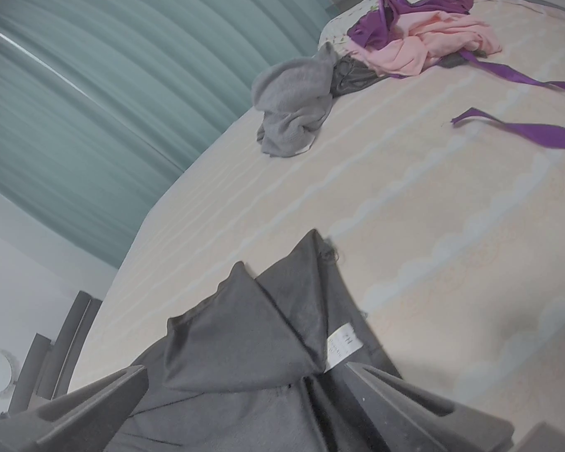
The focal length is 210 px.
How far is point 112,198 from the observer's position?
160.9cm

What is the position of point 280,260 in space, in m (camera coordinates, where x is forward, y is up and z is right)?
(0.206, -0.033, -0.001)

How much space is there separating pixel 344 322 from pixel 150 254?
65.2 cm

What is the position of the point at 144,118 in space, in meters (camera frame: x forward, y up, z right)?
(1.307, 0.826, -0.955)

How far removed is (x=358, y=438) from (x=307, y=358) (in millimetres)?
63

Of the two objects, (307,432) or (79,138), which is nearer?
(307,432)

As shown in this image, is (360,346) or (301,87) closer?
(360,346)

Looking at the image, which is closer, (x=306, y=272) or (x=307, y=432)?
(x=307, y=432)

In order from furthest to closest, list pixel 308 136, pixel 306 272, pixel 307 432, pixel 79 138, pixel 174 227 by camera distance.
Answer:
1. pixel 79 138
2. pixel 174 227
3. pixel 308 136
4. pixel 306 272
5. pixel 307 432

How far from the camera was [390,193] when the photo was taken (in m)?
0.191

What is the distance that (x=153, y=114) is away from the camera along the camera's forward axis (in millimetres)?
1310

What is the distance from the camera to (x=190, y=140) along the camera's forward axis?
58.03 inches

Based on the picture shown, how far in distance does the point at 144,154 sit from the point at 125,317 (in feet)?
4.845

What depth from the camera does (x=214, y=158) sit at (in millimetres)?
852

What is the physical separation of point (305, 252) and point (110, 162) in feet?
6.461

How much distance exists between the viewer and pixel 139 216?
5.846 ft

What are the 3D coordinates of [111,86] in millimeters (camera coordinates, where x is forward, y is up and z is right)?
(1101, 1057, -1127)

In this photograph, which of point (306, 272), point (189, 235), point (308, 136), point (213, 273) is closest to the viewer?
point (306, 272)

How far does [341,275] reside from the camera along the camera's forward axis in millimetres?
169

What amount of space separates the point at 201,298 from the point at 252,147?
0.415m

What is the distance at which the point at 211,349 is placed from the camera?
0.624 ft

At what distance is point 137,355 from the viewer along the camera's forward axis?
27.4cm

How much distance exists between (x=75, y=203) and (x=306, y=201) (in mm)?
2406
